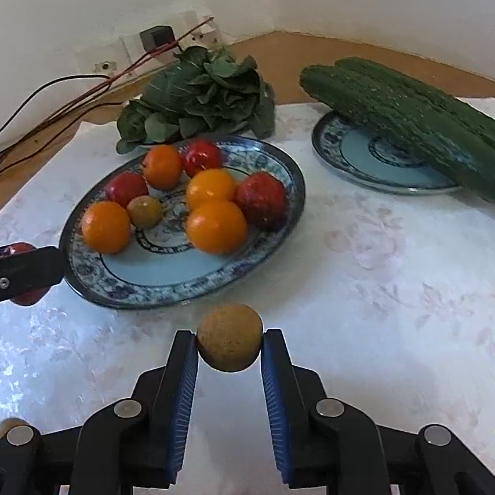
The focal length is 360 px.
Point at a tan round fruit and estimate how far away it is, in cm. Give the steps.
Pixel: (231, 329)
Edges: (227, 305), (233, 371)
Size in the image = √((233 − 227)² + (371 − 305)²) = 66 px
Physical size ≈ 2.2 cm
Depth = focal length × physical size / size in the image = 360 × 2.2 / 66 = 12.0 cm
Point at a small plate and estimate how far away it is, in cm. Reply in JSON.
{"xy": [370, 162], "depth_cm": 25.1}
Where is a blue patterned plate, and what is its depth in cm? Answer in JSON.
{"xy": [160, 271], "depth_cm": 21.6}
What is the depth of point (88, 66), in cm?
53.4
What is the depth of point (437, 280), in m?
0.172
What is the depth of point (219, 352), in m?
0.113
